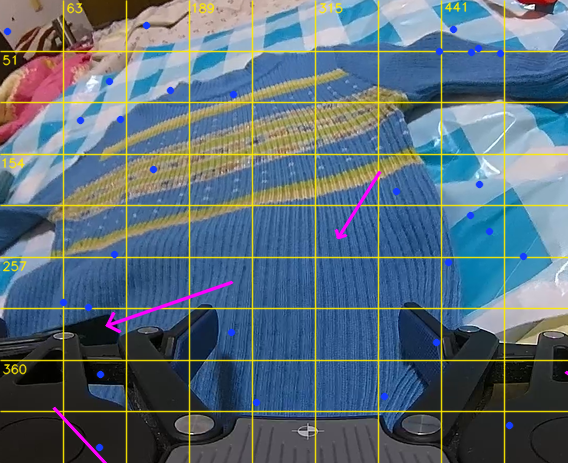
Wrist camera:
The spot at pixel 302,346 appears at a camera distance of eighteen centimetres.
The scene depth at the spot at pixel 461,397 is six centimetres.
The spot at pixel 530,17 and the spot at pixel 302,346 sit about forty-one centimetres from each other.
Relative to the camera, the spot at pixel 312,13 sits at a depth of fifty-two centimetres.
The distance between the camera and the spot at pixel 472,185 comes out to twenty centimetres.
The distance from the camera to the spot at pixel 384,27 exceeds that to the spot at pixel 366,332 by twenty-three centimetres.
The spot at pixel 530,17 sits thirty-one centimetres from the camera.
